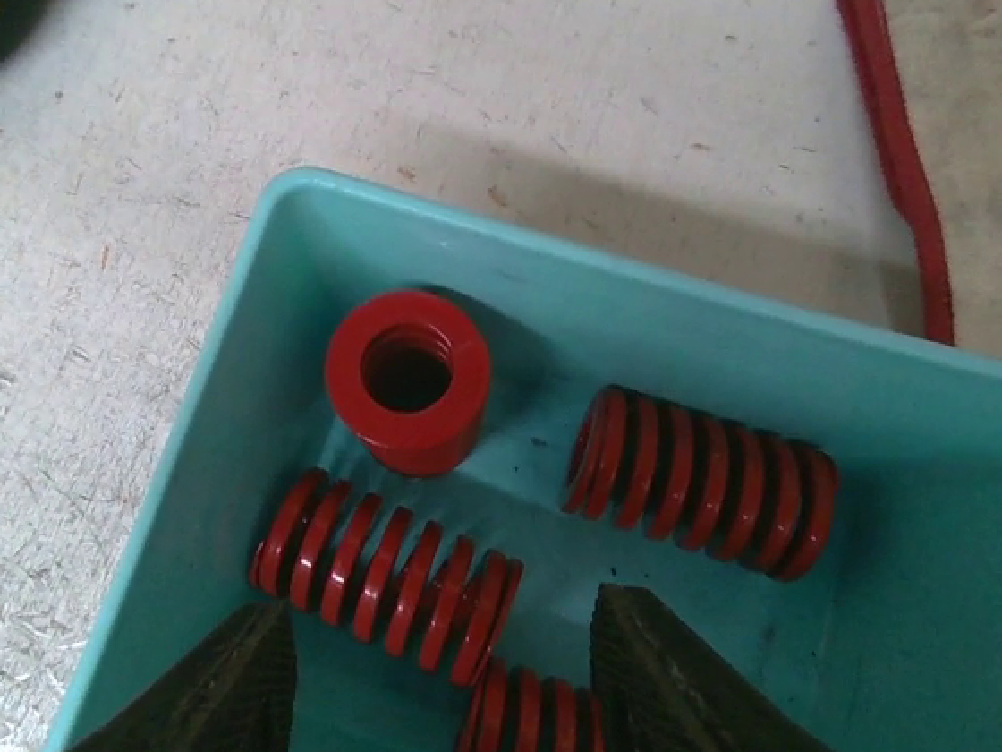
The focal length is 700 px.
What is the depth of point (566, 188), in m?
0.188
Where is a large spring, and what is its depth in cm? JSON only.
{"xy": [530, 736], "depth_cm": 13.2}
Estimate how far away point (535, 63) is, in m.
0.197
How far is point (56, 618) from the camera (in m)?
0.168
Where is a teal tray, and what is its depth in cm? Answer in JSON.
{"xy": [877, 650], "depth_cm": 14.2}
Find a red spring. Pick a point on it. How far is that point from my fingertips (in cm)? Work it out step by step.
Where the fingertips would meet: pixel (430, 629), depth ≈ 9.6 cm
Red spring: pixel (312, 563), depth ≈ 13.9 cm
Forward = object depth - fingertip depth = 13.9 - 9.6 = 4.3 cm
Right of the fingertips ≈ -2.3 cm
Down from the fingertips ≈ 0.2 cm
Distance = sqrt(forward^2 + right^2 + down^2) = sqrt(4.3^2 + (-2.3)^2 + 0.2^2) = 4.9 cm
